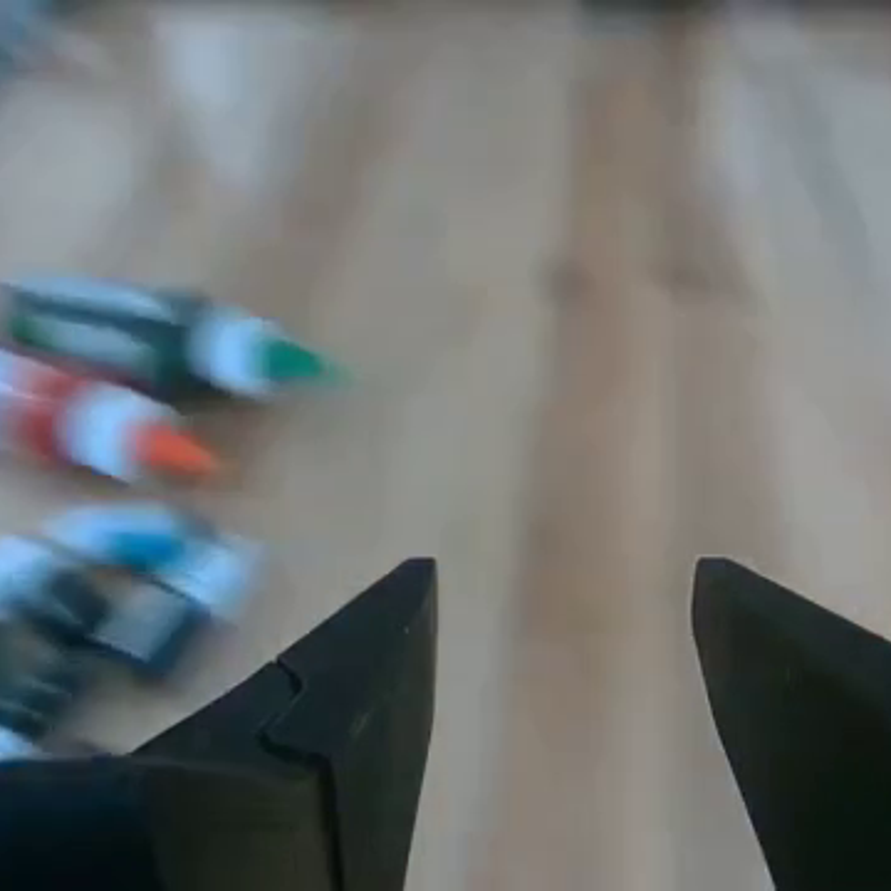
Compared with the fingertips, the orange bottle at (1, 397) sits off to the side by 163 millimetres left.
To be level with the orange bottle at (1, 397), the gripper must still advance 143 millimetres.
